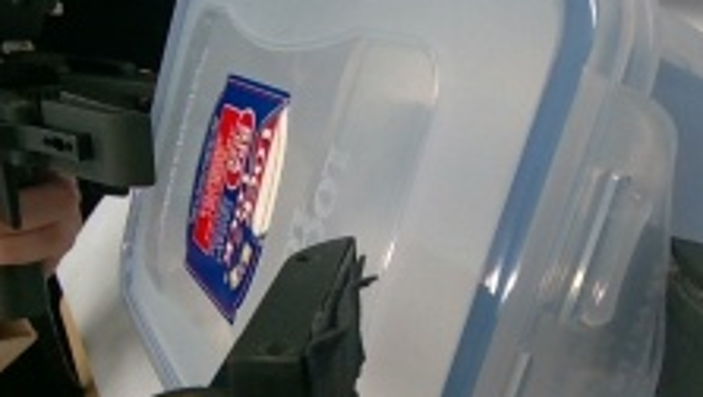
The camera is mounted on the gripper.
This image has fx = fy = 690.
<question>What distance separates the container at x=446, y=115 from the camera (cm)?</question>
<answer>~10.1 centimetres</answer>
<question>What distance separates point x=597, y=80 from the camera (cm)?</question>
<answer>~7.1 centimetres</answer>
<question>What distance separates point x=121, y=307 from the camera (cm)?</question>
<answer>~42.2 centimetres</answer>
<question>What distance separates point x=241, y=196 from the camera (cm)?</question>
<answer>~19.2 centimetres</answer>
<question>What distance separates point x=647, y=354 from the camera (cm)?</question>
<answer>~8.7 centimetres</answer>
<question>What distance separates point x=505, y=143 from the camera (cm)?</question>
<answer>~8.7 centimetres</answer>
